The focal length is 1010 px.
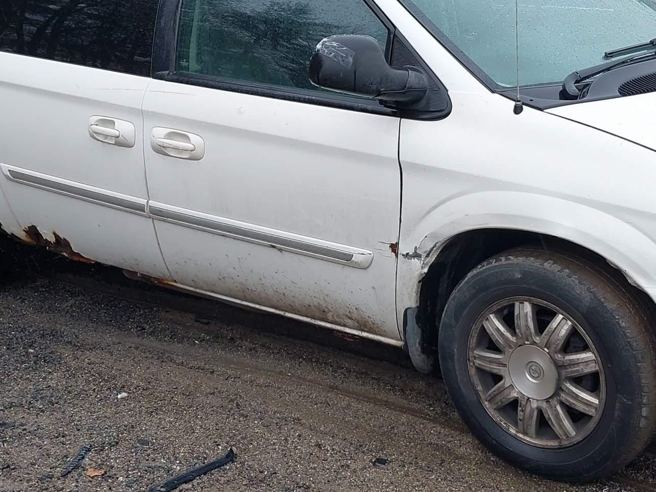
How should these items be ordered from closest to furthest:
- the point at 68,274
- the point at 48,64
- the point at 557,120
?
1. the point at 557,120
2. the point at 48,64
3. the point at 68,274

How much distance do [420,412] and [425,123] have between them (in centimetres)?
118

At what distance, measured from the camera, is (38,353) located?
15.0ft

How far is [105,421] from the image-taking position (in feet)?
12.8

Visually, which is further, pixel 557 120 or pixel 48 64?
pixel 48 64

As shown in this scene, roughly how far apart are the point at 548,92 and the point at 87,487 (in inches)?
78.6

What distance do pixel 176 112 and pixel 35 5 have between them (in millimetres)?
1065

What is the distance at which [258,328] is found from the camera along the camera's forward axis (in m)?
4.74

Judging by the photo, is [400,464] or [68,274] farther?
[68,274]

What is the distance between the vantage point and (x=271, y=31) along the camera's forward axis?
3753 mm

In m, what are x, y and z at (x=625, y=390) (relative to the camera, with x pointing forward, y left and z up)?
(2.99, -0.89, -0.43)

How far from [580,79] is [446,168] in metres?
0.57

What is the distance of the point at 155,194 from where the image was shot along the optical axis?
13.3 ft

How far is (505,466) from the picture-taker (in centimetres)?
341

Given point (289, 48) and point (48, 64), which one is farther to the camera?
point (48, 64)

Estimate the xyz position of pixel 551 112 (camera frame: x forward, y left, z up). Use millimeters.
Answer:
(3128, -704, 422)

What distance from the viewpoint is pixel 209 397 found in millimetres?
4053

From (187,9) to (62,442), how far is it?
5.55ft

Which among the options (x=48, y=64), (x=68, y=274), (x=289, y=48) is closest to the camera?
(x=289, y=48)

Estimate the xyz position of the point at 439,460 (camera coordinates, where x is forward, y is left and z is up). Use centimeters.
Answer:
(349, -38, -73)

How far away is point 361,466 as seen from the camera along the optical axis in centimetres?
348

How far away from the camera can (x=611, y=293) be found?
3.00 m

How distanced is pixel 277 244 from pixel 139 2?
119 cm
